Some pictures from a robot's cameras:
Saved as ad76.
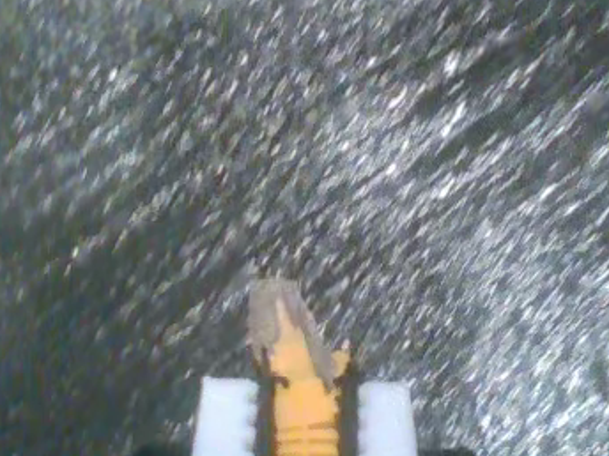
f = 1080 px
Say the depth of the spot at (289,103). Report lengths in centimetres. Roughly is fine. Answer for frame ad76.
33 centimeters
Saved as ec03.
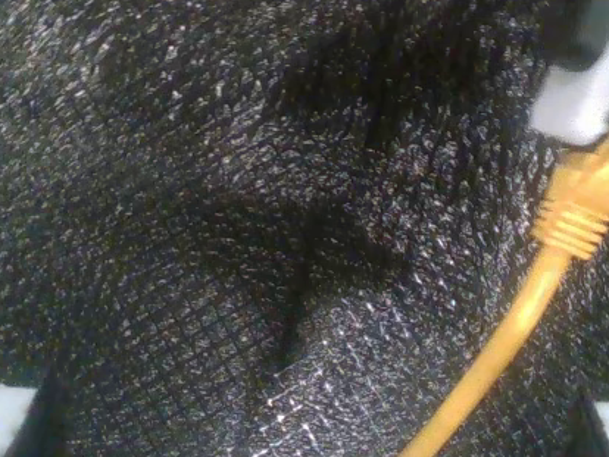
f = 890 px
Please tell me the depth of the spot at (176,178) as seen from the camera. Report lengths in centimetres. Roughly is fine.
42 centimeters
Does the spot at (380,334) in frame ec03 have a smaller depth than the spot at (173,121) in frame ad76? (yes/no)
no
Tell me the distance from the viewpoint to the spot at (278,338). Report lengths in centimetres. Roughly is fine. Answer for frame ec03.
42 centimeters
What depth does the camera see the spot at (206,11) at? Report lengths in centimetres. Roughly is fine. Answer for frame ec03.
42 centimeters
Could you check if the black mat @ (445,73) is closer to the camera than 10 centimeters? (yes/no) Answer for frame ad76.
no
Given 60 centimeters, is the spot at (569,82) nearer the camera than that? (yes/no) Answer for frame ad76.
yes
